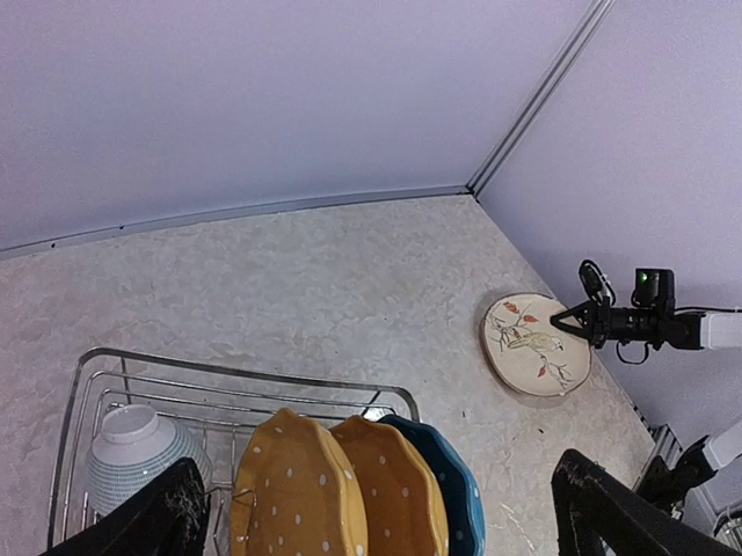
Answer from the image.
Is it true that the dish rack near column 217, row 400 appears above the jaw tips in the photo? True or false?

True

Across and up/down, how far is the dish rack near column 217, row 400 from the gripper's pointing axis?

16.7 centimeters to the left; 21.0 centimeters down

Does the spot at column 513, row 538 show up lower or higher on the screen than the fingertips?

Lower

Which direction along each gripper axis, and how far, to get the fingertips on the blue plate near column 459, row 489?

5.8 centimeters to the right; 15.0 centimeters down; 9.8 centimeters forward

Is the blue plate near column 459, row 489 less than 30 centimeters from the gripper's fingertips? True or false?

True

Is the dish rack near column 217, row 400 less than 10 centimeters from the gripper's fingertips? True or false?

False

